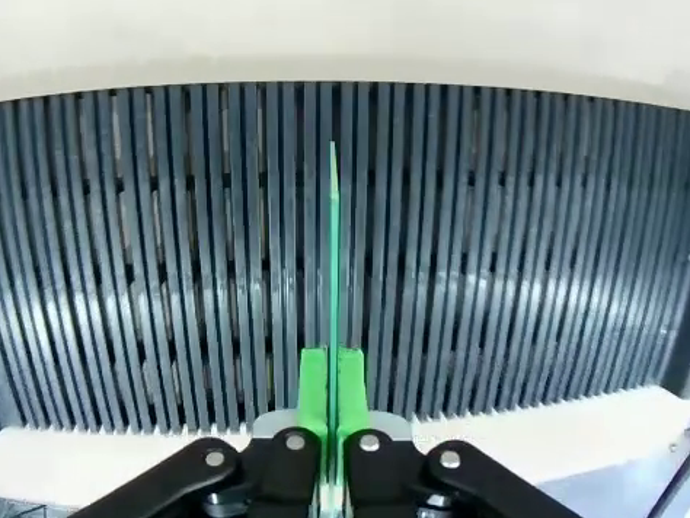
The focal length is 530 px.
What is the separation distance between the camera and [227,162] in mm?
219

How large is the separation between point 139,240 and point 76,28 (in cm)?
10.6

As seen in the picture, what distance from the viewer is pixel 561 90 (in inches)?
9.78

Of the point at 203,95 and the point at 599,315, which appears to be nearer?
the point at 203,95

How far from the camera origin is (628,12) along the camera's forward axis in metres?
0.24

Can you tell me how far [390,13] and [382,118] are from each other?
2.11 inches

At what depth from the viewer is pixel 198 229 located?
0.736ft

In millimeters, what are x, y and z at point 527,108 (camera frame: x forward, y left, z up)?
(227, -86, 70)

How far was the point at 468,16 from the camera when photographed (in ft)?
0.75

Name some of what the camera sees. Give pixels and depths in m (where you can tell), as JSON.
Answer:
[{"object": "upright board", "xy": [334, 242]}, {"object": "rack", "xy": [150, 256], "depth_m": 0.225}]

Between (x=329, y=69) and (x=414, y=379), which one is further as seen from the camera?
(x=414, y=379)

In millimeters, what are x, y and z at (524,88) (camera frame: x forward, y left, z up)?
(246, -93, 87)

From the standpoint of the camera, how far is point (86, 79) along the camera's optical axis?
0.21 meters

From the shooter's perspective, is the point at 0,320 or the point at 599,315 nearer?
the point at 0,320

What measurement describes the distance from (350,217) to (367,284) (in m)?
0.04

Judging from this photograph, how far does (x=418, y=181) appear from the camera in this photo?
0.758 feet

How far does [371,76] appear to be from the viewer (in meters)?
0.23

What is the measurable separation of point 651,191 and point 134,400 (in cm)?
30.2
